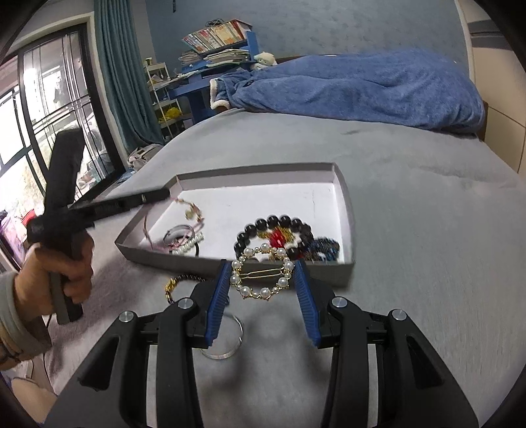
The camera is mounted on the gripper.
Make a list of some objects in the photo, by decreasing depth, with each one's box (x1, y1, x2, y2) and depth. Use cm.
gray cardboard box: [115, 163, 355, 287], 32.4 cm
silver bangle: [163, 224, 195, 247], 28.3 cm
black bead bracelet: [234, 215, 314, 260], 23.5 cm
black and gold bracelet: [165, 274, 206, 305], 20.5 cm
white pearl hair clip: [230, 243, 294, 301], 11.9 cm

